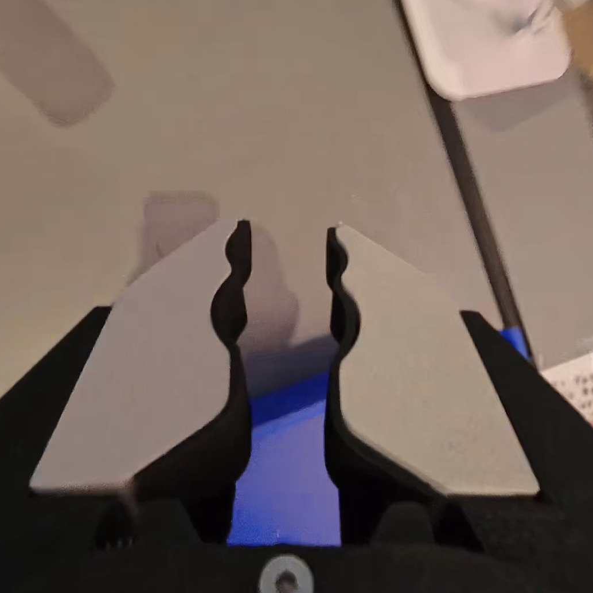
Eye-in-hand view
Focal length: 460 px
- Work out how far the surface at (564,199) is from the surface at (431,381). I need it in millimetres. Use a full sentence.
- From the surface at (564,199) to the surface at (431,381) it is 425 millimetres.
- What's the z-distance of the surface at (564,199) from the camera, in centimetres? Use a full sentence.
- The distance from the camera to the surface at (564,199) is 42.5 centimetres.
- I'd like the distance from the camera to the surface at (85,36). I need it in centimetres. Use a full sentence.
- From where the picture was taken, the surface at (85,36) is about 28.6 centimetres away.
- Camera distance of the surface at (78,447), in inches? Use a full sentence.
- The surface at (78,447) sits 2.6 inches from the camera.
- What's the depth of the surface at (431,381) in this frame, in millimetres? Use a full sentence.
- The surface at (431,381) sits 79 millimetres from the camera.
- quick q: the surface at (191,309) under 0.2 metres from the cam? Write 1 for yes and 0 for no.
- 1
